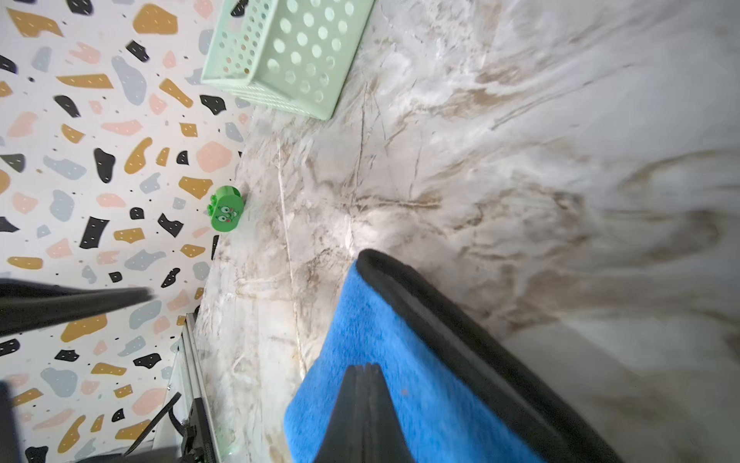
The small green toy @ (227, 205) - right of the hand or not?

No.

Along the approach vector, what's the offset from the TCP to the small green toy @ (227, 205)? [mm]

About 304 mm.

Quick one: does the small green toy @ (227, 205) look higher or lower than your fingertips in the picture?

Higher.

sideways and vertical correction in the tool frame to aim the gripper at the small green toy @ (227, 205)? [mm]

Left by 211 mm and down by 57 mm.

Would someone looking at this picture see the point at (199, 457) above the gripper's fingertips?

No.

